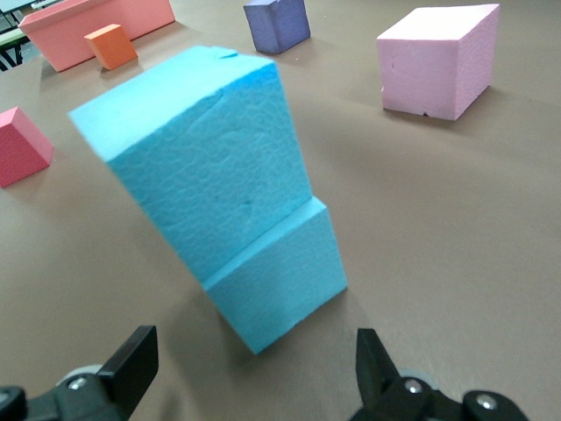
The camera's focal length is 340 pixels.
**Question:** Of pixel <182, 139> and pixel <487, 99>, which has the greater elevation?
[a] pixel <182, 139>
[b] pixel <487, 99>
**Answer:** [a]

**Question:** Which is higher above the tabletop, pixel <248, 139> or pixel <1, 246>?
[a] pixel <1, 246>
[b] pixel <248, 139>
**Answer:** [b]

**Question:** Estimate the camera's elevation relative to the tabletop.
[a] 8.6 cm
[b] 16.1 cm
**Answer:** [b]

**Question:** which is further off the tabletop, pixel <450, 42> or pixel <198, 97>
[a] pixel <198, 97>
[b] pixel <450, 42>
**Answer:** [a]

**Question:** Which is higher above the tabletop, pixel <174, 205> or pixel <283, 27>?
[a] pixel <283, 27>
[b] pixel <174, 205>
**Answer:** [b]

